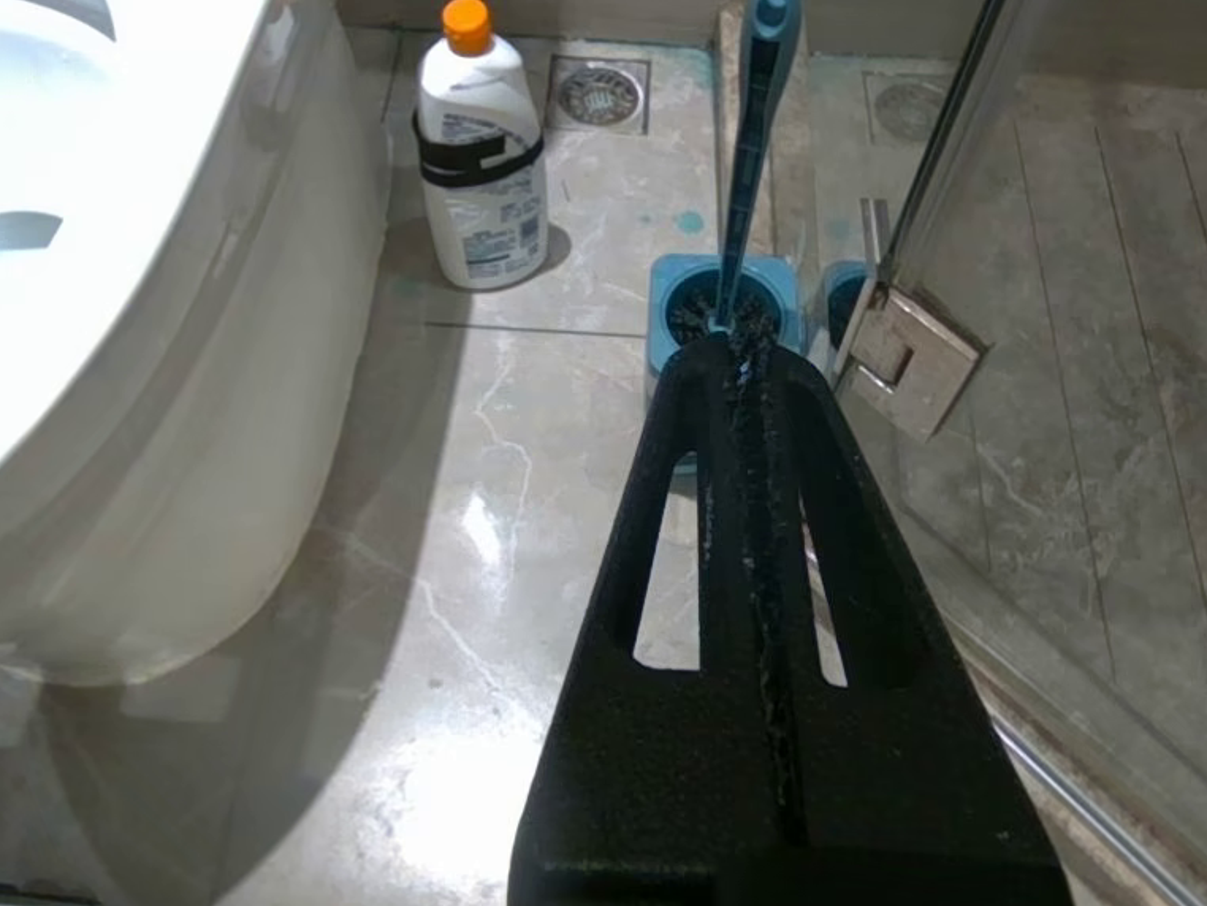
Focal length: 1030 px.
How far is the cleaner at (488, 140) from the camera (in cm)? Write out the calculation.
Physical size ~ 8.6 cm
Edge pixels: (419, 150), (540, 134)
Apparent size = sqrt((540 - 419)**2 + (150 - 134)**2) = 122 px
Distance = focal length * physical size / apparent size = 1030 * 8.6 / 122 = 72.6 cm
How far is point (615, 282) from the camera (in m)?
0.854
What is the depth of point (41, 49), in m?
0.560
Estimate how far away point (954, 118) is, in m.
0.390
